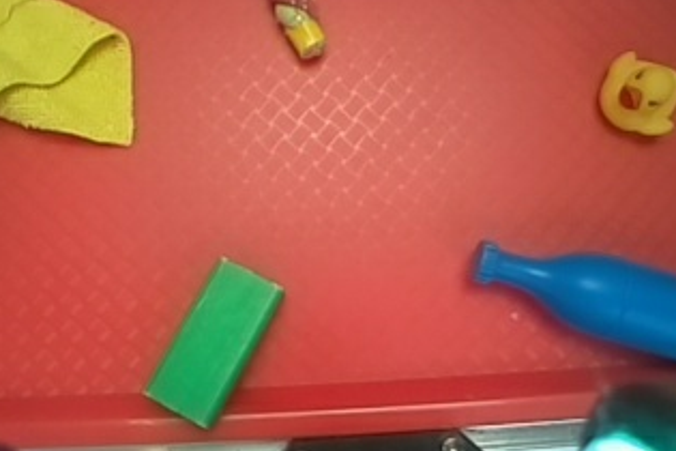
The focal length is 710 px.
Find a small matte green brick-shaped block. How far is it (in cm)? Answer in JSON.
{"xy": [213, 340], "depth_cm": 27.4}
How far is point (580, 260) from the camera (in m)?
0.286
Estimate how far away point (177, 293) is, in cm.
29.9
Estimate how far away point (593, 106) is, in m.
0.309
